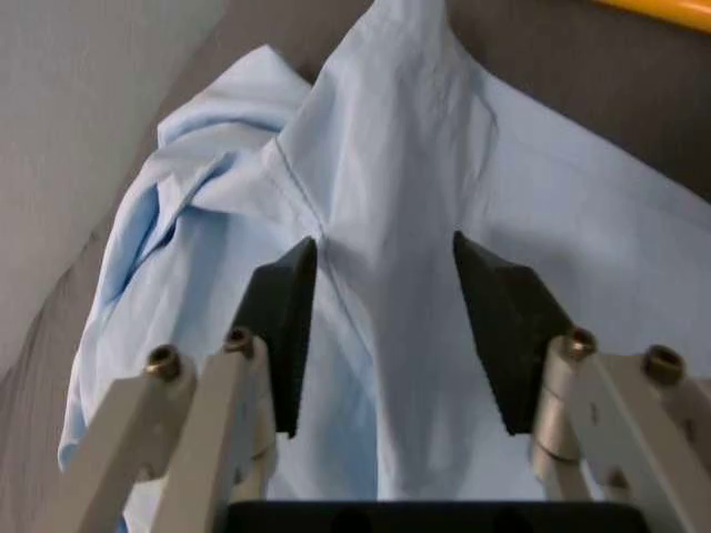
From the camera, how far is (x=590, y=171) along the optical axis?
14.3 centimetres

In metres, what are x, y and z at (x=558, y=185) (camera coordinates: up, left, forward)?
(0.026, -0.085, 0.148)

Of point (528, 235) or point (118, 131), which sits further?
point (118, 131)

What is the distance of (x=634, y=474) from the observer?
2.49 inches

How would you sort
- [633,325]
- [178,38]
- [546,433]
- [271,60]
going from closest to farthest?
[546,433]
[633,325]
[271,60]
[178,38]

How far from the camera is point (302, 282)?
0.366 feet

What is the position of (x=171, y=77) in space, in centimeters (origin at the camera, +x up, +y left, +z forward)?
(18.3, 23.0, 45.6)

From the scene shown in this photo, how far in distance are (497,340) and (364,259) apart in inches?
2.07

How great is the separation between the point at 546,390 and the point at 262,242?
0.120m

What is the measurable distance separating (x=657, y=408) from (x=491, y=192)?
10.3 cm

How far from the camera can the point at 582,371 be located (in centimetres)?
7.9

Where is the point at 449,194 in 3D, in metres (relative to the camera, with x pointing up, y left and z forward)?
(0.024, -0.041, 0.154)

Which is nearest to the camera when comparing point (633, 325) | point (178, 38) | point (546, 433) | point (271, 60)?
point (546, 433)

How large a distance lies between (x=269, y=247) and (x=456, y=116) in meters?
0.092

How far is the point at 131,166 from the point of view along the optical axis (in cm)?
52.0

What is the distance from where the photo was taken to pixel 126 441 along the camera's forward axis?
0.069 metres

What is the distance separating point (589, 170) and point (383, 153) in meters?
0.083

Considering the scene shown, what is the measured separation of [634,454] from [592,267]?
0.087m

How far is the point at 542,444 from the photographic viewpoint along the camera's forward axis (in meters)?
0.091

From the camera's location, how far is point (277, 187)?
14.6cm

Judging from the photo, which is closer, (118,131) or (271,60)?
(271,60)

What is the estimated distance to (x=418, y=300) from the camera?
5.71 inches

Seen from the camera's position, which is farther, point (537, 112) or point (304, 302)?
point (537, 112)
